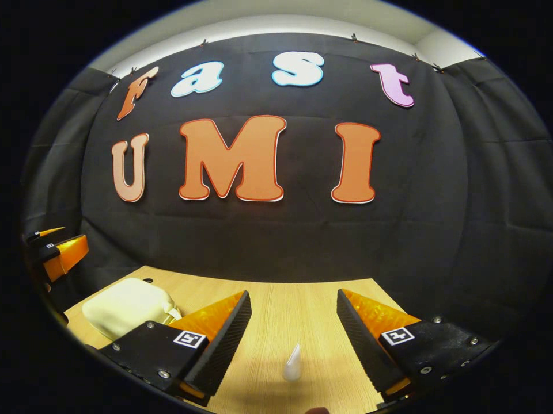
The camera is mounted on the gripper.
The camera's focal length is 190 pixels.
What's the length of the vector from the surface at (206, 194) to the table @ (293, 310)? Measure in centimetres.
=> 51.5 centimetres
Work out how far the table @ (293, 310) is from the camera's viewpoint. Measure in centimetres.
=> 50.9 centimetres
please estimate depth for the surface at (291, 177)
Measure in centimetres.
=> 56.5 centimetres
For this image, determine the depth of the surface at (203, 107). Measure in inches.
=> 19.7 inches
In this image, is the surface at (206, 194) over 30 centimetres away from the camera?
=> yep
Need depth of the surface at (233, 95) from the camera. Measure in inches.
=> 19.5 inches
